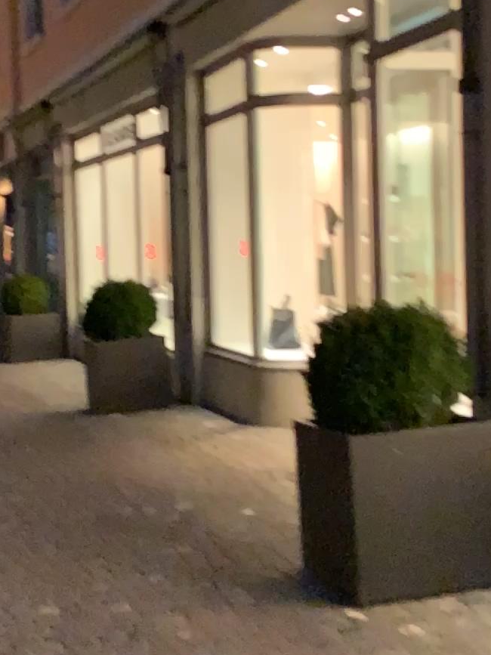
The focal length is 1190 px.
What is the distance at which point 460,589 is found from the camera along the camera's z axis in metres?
4.31

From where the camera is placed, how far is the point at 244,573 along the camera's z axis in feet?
15.2

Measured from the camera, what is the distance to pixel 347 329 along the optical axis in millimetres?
4441

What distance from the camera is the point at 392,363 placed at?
14.1ft
